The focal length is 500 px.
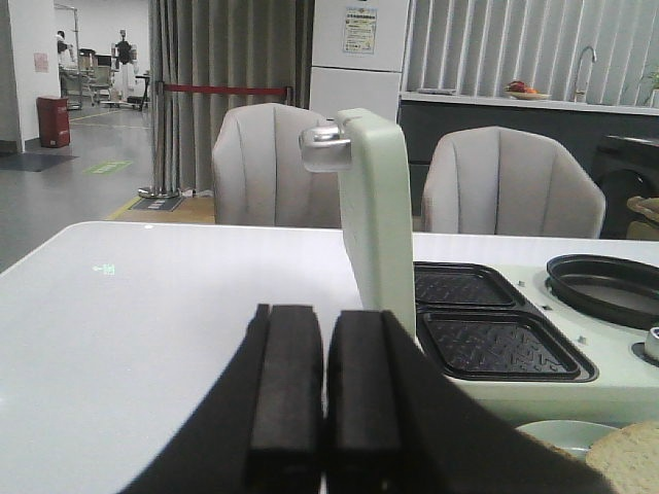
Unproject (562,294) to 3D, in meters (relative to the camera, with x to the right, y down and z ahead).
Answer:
(0.240, 0.073, 0.526)

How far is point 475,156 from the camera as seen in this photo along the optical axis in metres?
1.418

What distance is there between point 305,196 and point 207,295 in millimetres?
1167

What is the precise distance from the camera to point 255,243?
0.824 m

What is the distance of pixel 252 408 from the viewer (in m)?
0.078

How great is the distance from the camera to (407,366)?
0.290 ft

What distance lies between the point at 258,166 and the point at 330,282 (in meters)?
1.095

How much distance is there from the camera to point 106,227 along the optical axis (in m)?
0.845

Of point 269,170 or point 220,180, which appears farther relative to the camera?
point 269,170

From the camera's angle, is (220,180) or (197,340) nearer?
(197,340)

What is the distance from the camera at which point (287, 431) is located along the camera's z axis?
0.251 feet

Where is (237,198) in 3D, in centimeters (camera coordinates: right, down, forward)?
(-30.6, -8.6, 166.1)

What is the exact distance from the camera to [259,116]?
173.7 centimetres

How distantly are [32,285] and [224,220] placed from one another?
1025 mm

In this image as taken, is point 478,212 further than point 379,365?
Yes

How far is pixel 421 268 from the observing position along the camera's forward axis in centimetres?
60.8

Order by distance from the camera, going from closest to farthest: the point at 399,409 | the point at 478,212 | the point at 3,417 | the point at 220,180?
the point at 399,409, the point at 3,417, the point at 478,212, the point at 220,180

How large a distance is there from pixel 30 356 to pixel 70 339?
0.134 feet

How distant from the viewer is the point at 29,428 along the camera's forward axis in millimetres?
383

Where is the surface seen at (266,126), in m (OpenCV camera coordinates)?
(-0.222, -0.339, 1.746)

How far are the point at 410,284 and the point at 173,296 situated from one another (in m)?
0.362

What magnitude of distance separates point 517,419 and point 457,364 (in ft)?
0.193

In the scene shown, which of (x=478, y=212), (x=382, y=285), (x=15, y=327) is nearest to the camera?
(x=382, y=285)
